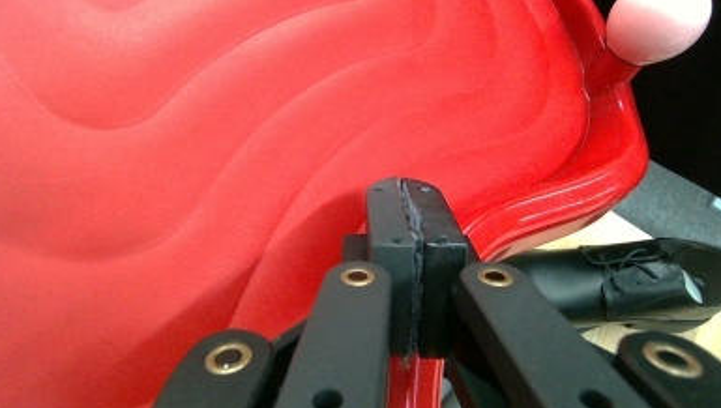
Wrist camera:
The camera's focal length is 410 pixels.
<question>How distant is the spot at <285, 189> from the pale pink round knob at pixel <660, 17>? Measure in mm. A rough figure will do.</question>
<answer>142 mm</answer>
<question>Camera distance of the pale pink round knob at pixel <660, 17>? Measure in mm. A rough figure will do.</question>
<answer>140 mm</answer>
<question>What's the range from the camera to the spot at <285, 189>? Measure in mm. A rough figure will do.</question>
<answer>103 mm</answer>
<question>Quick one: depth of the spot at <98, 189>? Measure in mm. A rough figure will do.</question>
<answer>83 mm</answer>
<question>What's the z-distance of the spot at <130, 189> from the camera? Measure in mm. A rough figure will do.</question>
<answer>86 mm</answer>
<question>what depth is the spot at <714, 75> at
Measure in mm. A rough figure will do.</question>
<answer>1021 mm</answer>
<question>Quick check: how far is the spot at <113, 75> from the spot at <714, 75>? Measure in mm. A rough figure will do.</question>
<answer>1360 mm</answer>
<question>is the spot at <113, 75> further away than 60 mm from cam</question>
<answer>yes</answer>
